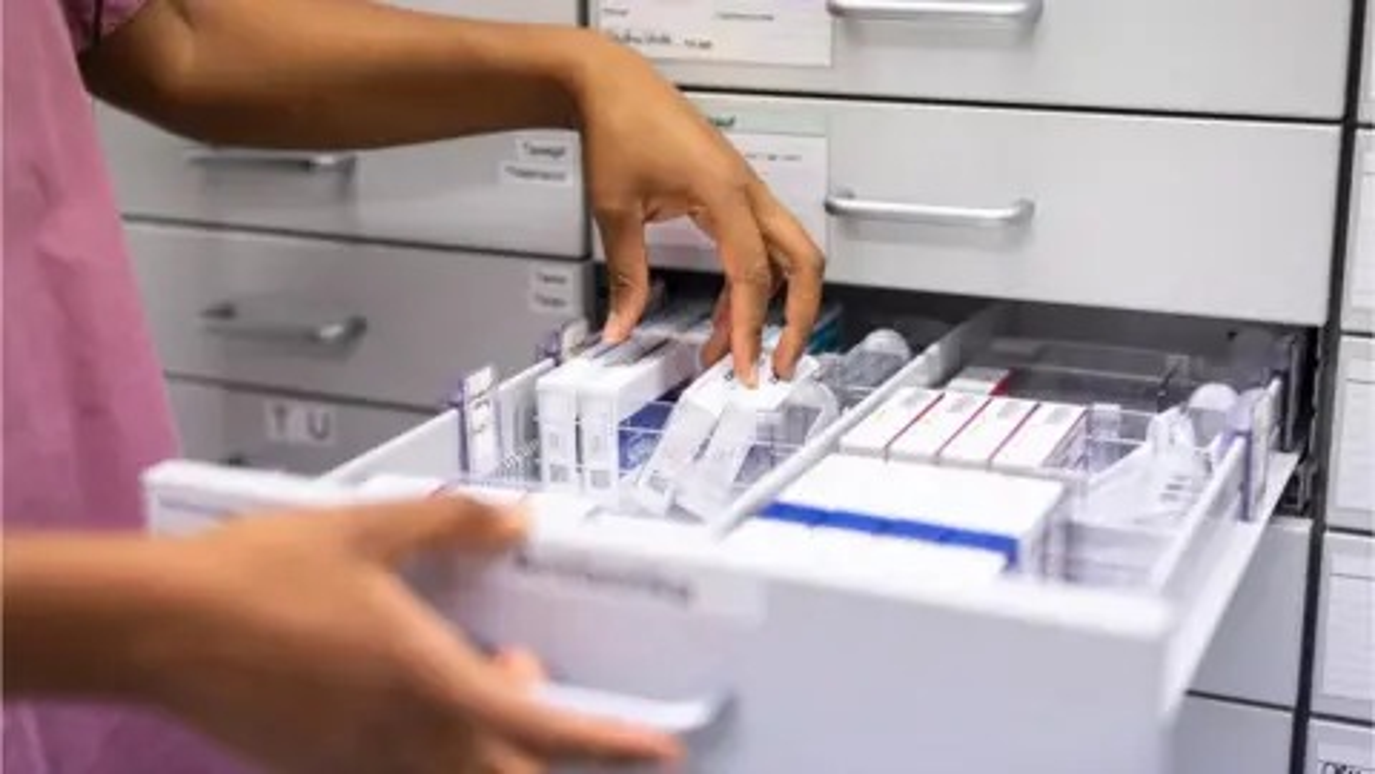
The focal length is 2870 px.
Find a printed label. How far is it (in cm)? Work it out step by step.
Location: (634, 583)
Edge pixels: (505, 563), (763, 603)
Size in pixels = sqrt((763 - 505)^2 + (603 - 563)^2) = 261 px
Actual size ≈ 11.7 cm
Depth = focal length * actual size / size in pixels = 2870 * 11.7 / 261 = 128.7 cm
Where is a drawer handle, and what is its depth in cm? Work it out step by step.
Location: (932, 213)
Edge pixels: (826, 207), (1032, 216)
Size in pixels = sqrt((1032 - 826)^2 + (216 - 207)^2) = 206 px
Actual size ≈ 12.4 cm
Depth = focal length * actual size / size in pixels = 2870 * 12.4 / 206 = 172.8 cm
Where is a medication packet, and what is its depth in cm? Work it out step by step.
Location: (889, 422)
Edge pixels: (843, 451), (932, 391)
Size in pixels = sqrt((932 - 843)^2 + (451 - 391)^2) = 107 px
Actual size ≈ 5.9 cm
Depth = focal length * actual size / size in pixels = 2870 * 5.9 / 107 = 158.3 cm
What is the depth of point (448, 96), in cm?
171.6
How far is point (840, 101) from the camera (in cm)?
176.6
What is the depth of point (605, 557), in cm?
128.7
